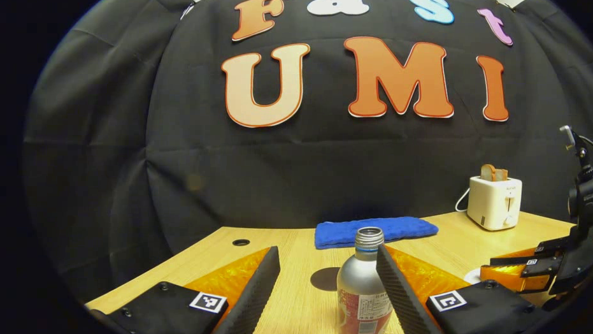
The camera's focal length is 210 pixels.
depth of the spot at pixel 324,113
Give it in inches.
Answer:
20.7 in
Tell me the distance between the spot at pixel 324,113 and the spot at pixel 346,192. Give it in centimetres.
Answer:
25.3 cm
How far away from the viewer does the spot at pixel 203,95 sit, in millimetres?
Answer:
589 mm
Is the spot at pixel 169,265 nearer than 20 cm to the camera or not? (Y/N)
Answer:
N
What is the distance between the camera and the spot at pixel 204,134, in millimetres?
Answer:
597 mm
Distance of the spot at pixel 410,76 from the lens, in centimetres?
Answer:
46.9 cm
